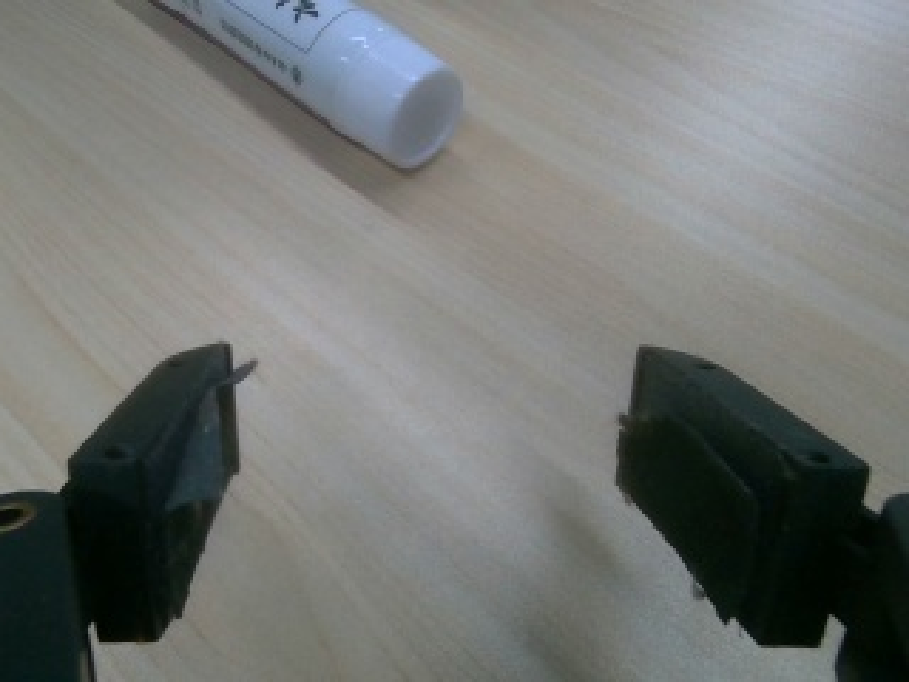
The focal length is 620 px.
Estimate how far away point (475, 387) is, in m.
0.139
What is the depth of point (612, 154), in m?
0.172
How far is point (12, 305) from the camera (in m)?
0.156
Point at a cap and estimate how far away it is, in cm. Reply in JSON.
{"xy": [399, 100], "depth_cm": 14.8}
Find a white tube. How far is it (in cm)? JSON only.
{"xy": [330, 52], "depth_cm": 15.4}
